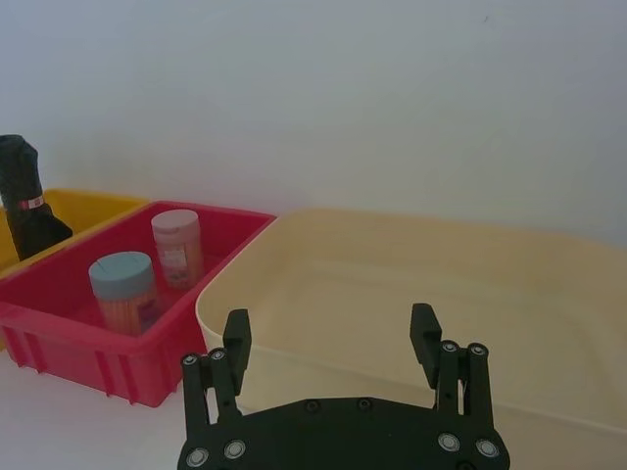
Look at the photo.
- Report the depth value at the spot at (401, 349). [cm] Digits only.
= 36.1
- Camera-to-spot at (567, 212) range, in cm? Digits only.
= 39.0
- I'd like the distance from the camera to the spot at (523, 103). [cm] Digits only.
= 36.2
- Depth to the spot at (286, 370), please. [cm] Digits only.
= 22.3
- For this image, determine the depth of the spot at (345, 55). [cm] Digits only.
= 39.4
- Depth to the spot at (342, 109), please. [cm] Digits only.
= 42.0
